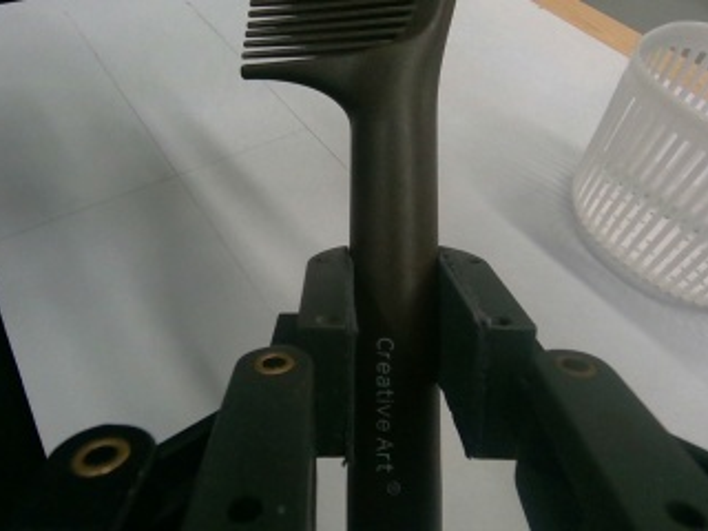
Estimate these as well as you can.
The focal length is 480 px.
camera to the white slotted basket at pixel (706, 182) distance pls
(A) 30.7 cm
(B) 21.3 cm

(B) 21.3 cm

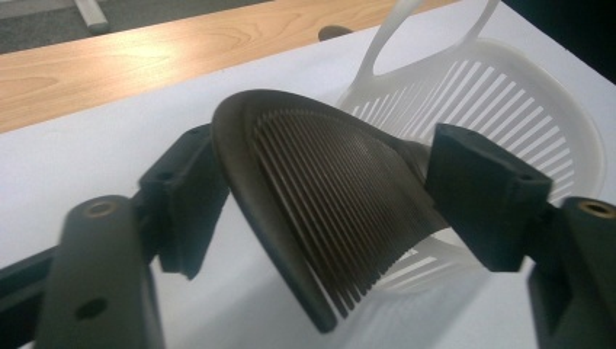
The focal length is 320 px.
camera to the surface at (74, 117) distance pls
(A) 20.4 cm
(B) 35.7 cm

(A) 20.4 cm

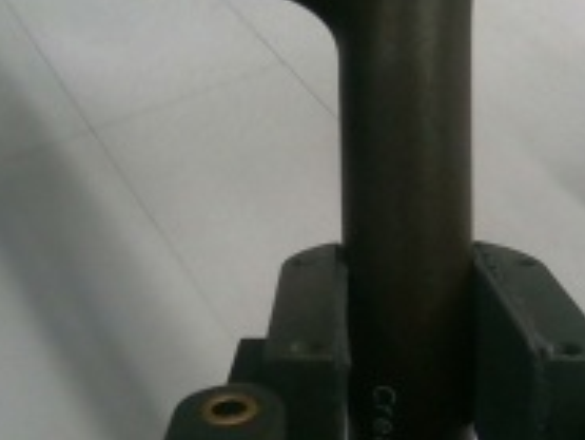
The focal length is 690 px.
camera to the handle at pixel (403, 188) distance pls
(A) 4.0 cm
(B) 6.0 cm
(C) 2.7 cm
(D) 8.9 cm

(D) 8.9 cm

